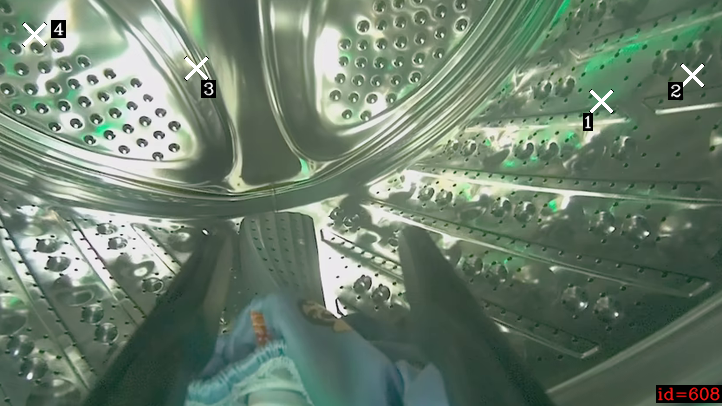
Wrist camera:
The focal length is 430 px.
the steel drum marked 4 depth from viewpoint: 0.265 m
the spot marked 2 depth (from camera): 0.218 m
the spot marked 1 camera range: 0.262 m
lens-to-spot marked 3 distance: 0.295 m
